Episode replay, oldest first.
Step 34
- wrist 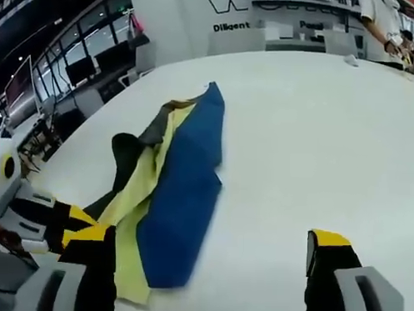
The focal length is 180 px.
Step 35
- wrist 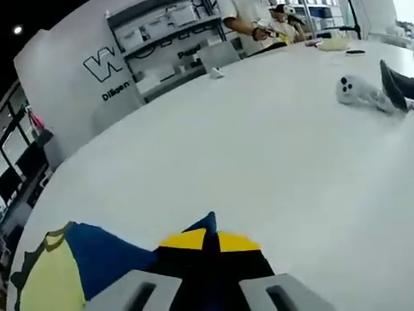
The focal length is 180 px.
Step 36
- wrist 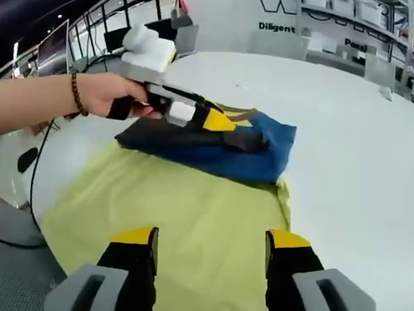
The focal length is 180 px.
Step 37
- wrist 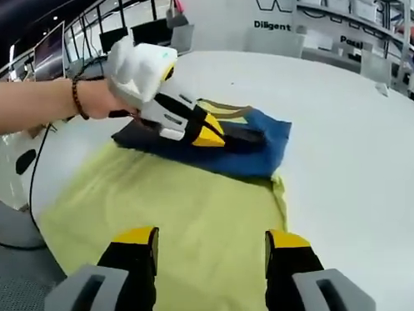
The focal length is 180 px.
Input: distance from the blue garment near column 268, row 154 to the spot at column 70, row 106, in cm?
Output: 31.2
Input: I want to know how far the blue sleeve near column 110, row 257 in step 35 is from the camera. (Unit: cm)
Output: 19.2
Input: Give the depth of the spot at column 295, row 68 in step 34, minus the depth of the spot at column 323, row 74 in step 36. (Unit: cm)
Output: -8.7
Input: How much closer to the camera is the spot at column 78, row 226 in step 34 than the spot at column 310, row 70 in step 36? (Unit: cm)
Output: 49.8
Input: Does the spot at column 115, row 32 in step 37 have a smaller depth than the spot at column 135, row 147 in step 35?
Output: no
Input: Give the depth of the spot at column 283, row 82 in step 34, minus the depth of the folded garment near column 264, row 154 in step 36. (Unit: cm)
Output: 17.8
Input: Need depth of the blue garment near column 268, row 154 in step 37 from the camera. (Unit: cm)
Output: 25.5
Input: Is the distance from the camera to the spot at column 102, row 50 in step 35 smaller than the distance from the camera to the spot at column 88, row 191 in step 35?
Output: no
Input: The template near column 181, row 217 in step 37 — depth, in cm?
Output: 20.4
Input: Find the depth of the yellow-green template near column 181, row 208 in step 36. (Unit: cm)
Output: 21.4
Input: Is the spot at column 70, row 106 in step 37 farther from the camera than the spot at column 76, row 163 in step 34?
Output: no
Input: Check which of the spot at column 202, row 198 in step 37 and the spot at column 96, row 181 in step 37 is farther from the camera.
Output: spot at column 96, row 181 in step 37
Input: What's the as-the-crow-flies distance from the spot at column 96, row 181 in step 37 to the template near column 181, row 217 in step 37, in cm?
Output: 16.8
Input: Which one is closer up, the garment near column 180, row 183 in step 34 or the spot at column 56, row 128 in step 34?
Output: garment near column 180, row 183 in step 34
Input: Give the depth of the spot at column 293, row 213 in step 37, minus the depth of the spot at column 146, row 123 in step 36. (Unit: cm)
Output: -16.8
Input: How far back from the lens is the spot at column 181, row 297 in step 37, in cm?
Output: 13.2
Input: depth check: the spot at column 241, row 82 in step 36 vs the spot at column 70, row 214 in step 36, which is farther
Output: spot at column 241, row 82 in step 36
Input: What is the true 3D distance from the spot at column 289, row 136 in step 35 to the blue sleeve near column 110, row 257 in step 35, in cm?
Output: 33.1
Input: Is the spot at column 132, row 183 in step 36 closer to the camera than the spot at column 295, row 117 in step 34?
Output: yes
